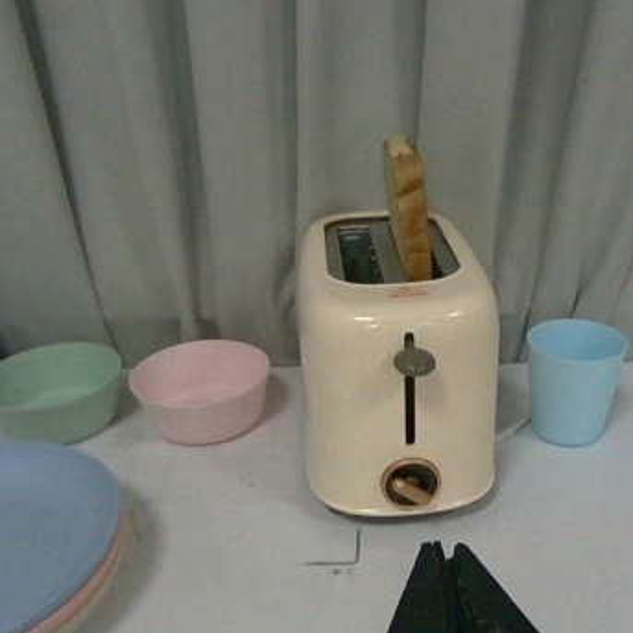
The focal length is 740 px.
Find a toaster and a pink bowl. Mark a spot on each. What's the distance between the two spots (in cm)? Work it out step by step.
Toaster: at (397, 351), depth ≈ 44.5 cm
Pink bowl: at (179, 379), depth ≈ 66.3 cm
Gap in the image plane ≈ 18.4 cm
Depth gap = 66.3 - 44.5 = 21.8 cm
Distance = sqrt(gap in the image plane^2 + depth gap^2) = sqrt(18.4^2 + 21.8^2) = 28.5 cm
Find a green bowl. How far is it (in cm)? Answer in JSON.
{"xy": [24, 388], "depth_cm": 66.0}
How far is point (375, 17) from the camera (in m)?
0.542
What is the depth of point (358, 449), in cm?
47.8
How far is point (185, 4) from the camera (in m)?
0.531
